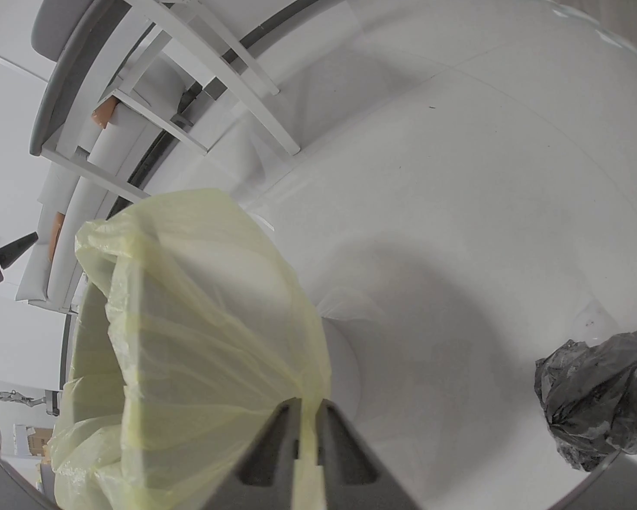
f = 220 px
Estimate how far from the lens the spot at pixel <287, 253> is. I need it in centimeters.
From where the picture was taken, the spot at pixel <287, 253> is about 36.7 centimeters away.
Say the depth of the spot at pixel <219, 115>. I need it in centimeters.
From the viewpoint of this photo, the spot at pixel <219, 115> is 87.8 centimeters away.
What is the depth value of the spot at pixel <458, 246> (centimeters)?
The spot at pixel <458, 246> is at a depth of 24.0 centimeters.
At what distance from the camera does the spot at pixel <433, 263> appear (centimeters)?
The spot at pixel <433, 263> has a depth from the camera of 24.8 centimeters.
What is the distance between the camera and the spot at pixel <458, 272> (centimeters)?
From the viewpoint of this photo, the spot at pixel <458, 272> is 23.0 centimeters away.
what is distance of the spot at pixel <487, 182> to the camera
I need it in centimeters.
The distance from the camera to the spot at pixel <487, 182> is 24.6 centimeters.
